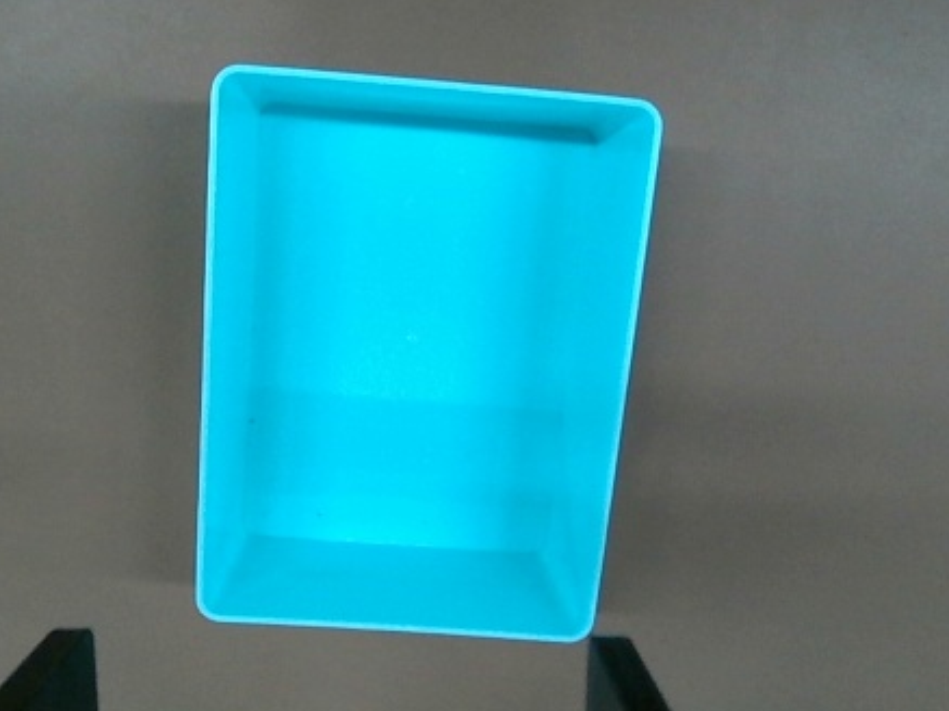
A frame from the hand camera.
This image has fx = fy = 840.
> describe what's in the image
An empty bright blue open-top container sits on a plain grey-brown surface, with two dark gripper tips at the bottom edge.
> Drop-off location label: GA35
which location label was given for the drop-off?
GA35
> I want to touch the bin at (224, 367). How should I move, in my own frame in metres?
0.094 to the left, then 0.009 up, then 0.343 forward
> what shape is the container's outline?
Rectangle with rounded corners
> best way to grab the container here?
Pinch one wall at the rim
